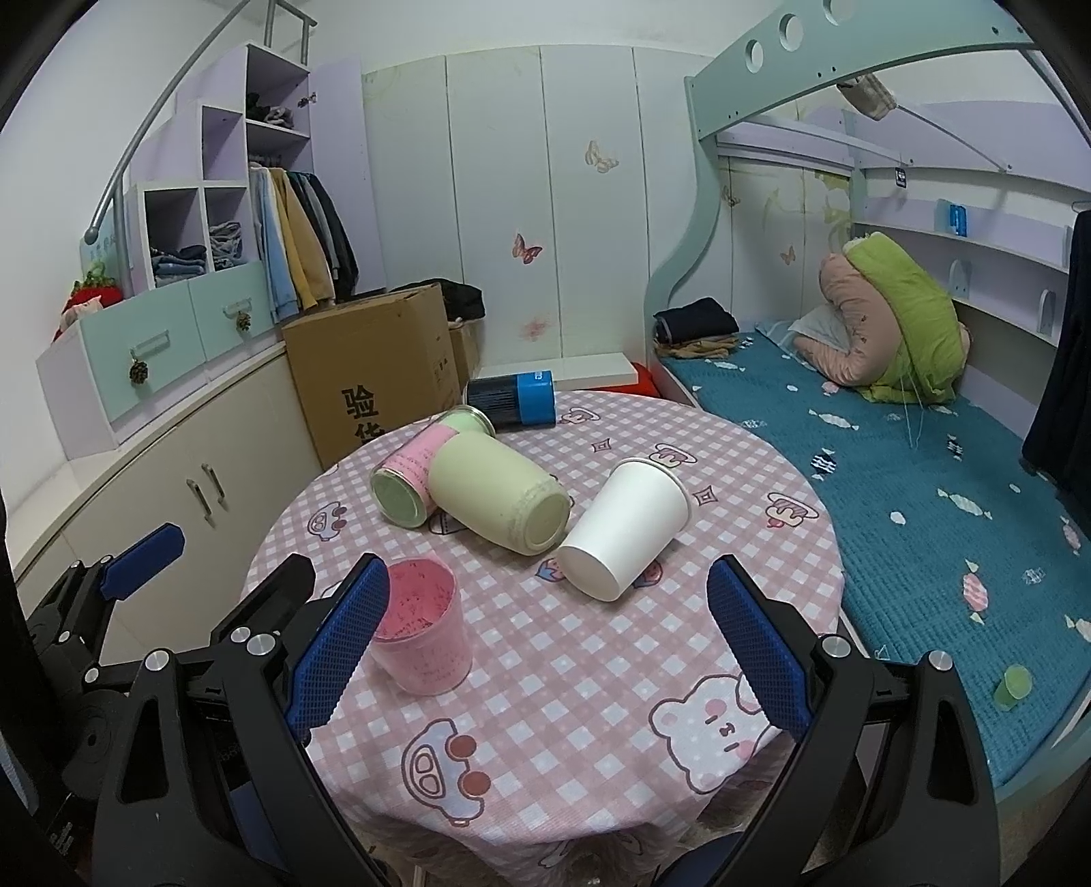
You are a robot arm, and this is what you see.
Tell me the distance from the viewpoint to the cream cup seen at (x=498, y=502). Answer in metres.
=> 0.304 metres
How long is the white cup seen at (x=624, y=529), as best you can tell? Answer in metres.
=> 0.104 metres
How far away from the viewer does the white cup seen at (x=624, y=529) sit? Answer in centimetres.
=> 26.7 centimetres
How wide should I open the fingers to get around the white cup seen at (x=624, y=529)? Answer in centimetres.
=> 5.9 centimetres
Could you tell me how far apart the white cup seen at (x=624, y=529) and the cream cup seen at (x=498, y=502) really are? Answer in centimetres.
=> 9.4 centimetres
